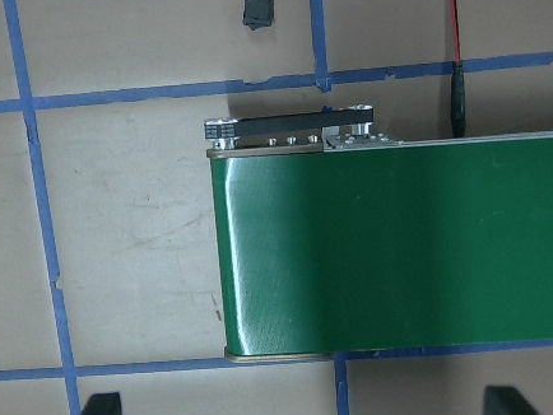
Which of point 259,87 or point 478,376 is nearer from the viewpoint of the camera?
point 259,87

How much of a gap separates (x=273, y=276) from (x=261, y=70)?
0.163 m

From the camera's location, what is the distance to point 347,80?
0.467 meters

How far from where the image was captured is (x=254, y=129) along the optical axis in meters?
0.411

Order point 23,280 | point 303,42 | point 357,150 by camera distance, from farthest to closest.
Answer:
point 23,280 > point 303,42 > point 357,150

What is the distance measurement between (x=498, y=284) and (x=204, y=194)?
0.235m

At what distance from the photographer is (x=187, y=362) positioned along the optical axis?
1.721 feet

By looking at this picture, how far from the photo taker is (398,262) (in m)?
0.425

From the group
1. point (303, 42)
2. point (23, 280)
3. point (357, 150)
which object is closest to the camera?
point (357, 150)

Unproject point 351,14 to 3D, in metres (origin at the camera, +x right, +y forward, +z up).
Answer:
(0.057, 0.455, 0.149)

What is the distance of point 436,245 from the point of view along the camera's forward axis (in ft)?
1.384

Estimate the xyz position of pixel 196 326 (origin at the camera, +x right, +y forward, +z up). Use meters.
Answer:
(-0.070, 0.517, -0.104)

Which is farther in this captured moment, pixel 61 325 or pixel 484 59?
pixel 61 325

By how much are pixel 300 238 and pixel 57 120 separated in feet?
0.728

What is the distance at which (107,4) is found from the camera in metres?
0.451

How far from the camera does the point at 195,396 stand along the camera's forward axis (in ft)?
1.747

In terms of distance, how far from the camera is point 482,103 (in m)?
0.472

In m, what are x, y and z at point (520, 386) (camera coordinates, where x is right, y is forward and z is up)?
(0.213, 0.530, -0.156)

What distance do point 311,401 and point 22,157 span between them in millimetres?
327

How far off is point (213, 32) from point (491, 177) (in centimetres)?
23.3

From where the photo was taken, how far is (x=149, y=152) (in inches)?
18.88

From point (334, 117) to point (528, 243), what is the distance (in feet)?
0.531
